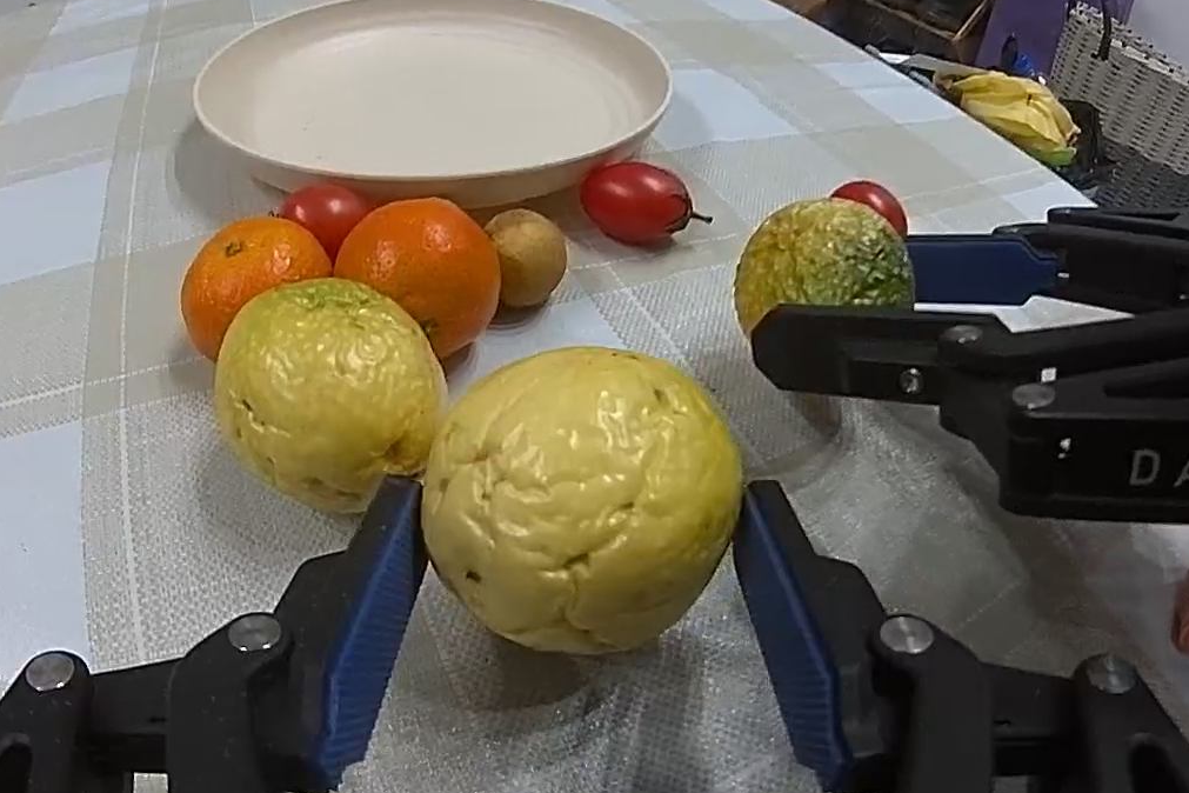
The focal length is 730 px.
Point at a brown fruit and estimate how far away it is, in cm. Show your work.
Pixel: (526, 257)
Edges: (521, 209), (538, 308)
Apparent size = sqrt((538 - 521)**2 + (308 - 209)**2) = 100 px
Physical size ~ 2.8 cm
Depth = focal length * physical size / apparent size = 730 * 2.8 / 100 = 20.4 cm
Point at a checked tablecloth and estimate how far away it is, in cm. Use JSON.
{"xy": [8, 272], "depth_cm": 19.6}
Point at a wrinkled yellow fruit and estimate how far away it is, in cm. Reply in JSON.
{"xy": [581, 495], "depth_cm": 9.6}
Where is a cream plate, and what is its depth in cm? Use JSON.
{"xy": [436, 98], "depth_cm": 30.2}
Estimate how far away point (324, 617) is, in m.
0.08
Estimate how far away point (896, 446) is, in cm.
18.2
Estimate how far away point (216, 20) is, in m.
0.38
